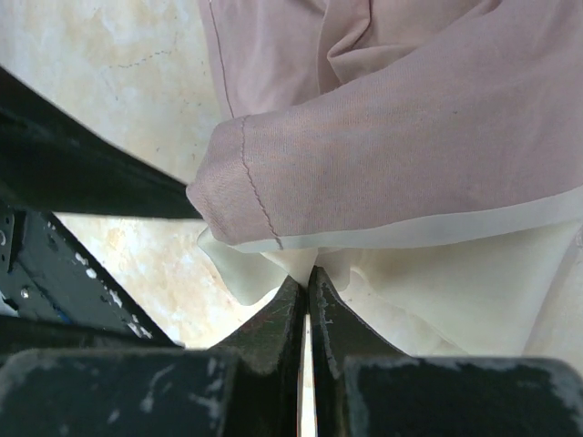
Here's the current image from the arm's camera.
With the point at (508,63) set to zero depth, the point at (441,252) sits at 1.7 in.
The camera sees the point at (306,398) at a depth of 4.7 in.
The photo places the point at (134,174) at a depth of 5.3 in.
Relative to the camera, the point at (294,70) is deeper than the point at (447,192) by 2.8 in.
